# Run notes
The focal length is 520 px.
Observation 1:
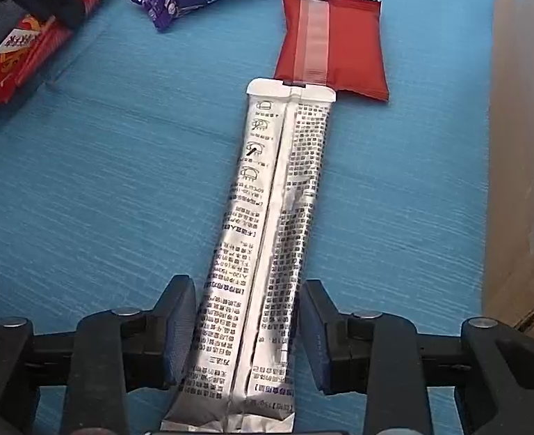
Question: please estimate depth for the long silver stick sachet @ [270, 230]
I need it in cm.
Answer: I'd estimate 19 cm.

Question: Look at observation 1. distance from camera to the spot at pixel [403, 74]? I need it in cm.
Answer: The spot at pixel [403, 74] sits about 25 cm away.

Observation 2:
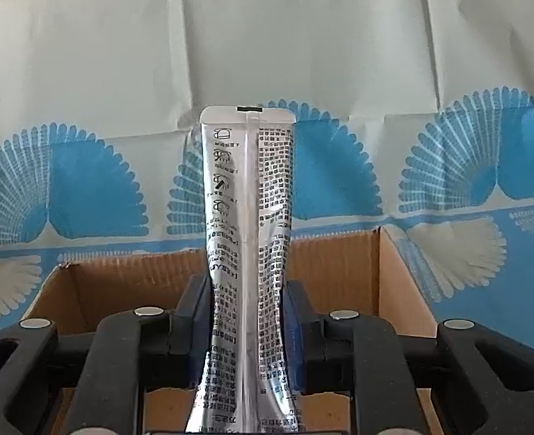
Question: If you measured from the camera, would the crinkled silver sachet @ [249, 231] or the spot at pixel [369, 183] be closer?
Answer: The crinkled silver sachet @ [249, 231] is the nearer one.

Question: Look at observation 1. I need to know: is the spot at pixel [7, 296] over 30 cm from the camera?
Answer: no

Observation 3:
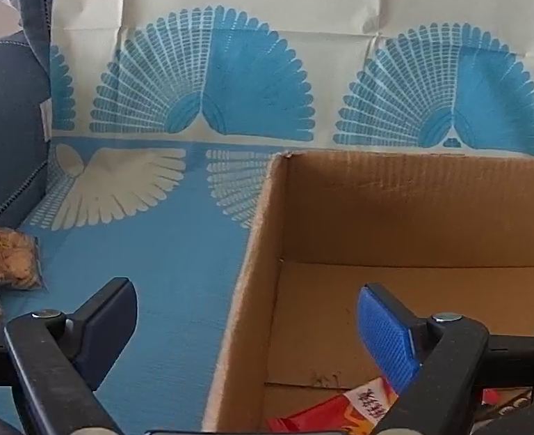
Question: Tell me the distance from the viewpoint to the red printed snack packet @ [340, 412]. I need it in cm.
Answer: Somewhere near 29 cm.

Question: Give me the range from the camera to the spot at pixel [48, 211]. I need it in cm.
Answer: 56 cm.

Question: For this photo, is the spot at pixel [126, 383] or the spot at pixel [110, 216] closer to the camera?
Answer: Pretty sure it's the spot at pixel [126, 383].

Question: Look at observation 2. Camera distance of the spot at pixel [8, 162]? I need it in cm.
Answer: Depth: 64 cm.

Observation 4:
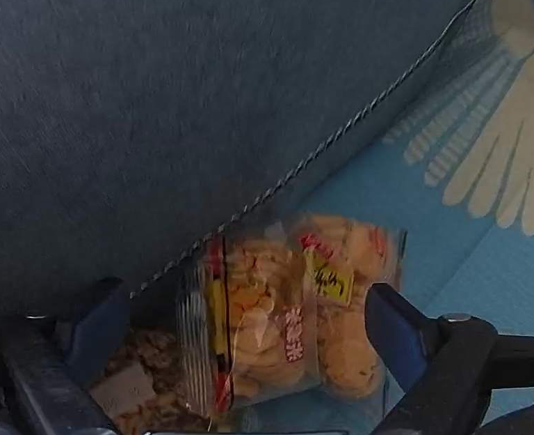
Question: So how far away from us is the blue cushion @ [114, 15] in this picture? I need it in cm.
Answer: Estimated at 11 cm.

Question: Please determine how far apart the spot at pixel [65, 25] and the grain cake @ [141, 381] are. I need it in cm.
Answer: Just about 13 cm.

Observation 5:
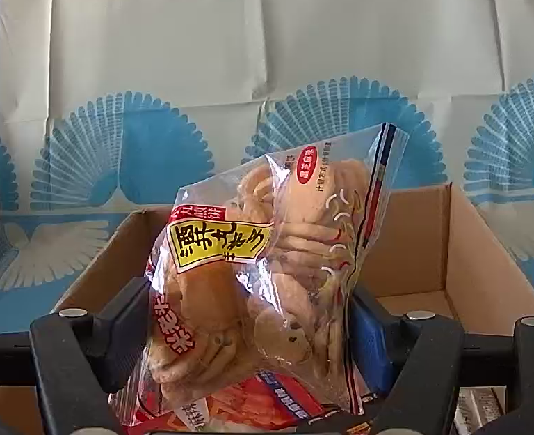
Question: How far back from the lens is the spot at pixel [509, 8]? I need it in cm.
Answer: I'd say 61 cm.

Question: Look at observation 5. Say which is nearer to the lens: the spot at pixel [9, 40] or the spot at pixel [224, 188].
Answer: That's the spot at pixel [224, 188].

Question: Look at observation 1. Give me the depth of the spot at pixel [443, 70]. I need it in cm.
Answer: That's 26 cm.

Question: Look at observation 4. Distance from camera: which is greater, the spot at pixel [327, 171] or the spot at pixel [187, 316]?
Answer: Looks like the spot at pixel [327, 171].

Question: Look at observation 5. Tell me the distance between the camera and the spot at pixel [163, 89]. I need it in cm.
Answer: About 68 cm from the camera.

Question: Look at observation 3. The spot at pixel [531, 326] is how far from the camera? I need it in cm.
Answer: Roughly 36 cm.

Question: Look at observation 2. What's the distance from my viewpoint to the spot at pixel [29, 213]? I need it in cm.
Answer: About 65 cm from the camera.

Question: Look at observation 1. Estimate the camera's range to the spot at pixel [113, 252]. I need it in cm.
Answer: That's 20 cm.

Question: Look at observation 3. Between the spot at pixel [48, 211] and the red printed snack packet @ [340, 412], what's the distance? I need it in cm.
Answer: Somewhere around 41 cm.

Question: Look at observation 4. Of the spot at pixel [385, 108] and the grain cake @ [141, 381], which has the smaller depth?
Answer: The grain cake @ [141, 381] is in front.

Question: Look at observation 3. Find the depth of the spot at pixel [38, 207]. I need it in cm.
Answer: Maybe 56 cm.

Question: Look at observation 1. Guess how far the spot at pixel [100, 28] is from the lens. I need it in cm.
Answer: Roughly 28 cm from the viewpoint.

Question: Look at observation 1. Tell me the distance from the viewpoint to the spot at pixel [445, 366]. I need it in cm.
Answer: Around 9 cm.

